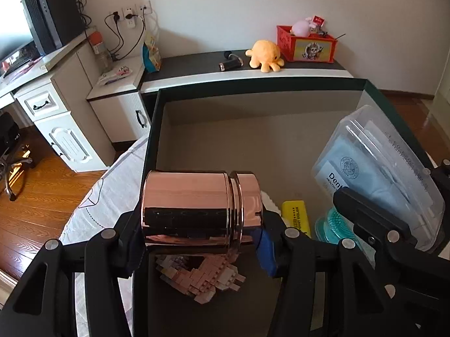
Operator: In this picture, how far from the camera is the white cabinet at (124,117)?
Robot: Roughly 1.017 m.
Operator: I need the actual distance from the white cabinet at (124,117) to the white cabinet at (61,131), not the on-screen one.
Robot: Roughly 0.352 m.
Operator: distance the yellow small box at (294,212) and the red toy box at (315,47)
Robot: Roughly 1.117 m.
